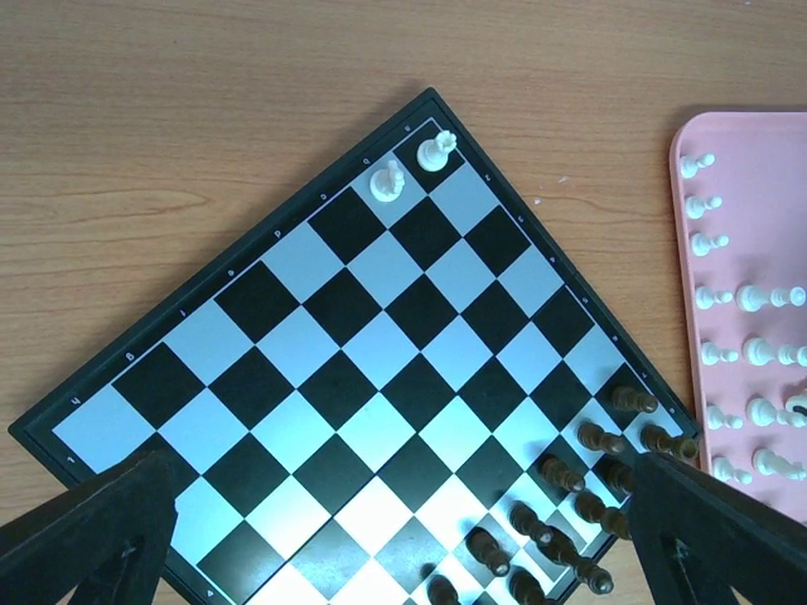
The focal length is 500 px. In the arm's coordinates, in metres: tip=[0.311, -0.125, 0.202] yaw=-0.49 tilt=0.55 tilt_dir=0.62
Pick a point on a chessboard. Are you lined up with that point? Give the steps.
Chessboard: at (387, 374)
Going straight down, the gripper lands at: (317, 387)
Offset right in the picture ≈ 0.037 m
Offset up in the picture ≈ 0.006 m
Picture right, in the arm's axes = (cos(yaw), sin(yaw)) = (cos(-0.49), sin(-0.49)) = (0.882, -0.471)
Picture up, in the arm's axes = (-sin(yaw), cos(yaw)) = (0.471, 0.882)
Move = offset right * picture right + offset up * picture up = 0.037 * (0.882, -0.471) + 0.006 * (0.471, 0.882) = (0.035, -0.012) m
Target = tip + move = (0.311, -0.125) + (0.035, -0.012) = (0.346, -0.137) m
Length of the move = sqrt(0.035^2 + (-0.012)^2) = 0.037 m
Lined up (within 0.02 m)? 0.037 >= 0.02, so no
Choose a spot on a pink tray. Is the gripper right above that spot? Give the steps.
Pink tray: at (758, 175)
Going straight down, the gripper lands at: (317, 387)
Offset right in the picture ≈ 0.319 m
Offset up in the picture ≈ 0.143 m
Picture right, in the arm's axes = (cos(yaw), sin(yaw)) = (cos(-0.49), sin(-0.49)) = (0.882, -0.471)
Picture up, in the arm's axes = (-sin(yaw), cos(yaw)) = (0.471, 0.882)
Move = offset right * picture right + offset up * picture up = 0.319 * (0.882, -0.471) + 0.143 * (0.471, 0.882) = (0.349, -0.024) m
Target = tip + move = (0.311, -0.125) + (0.349, -0.024) = (0.660, -0.149) m
Length of the move = sqrt(0.349^2 + (-0.024)^2) = 0.350 m
Lined up (within 0.02 m)? 0.350 >= 0.02, so no
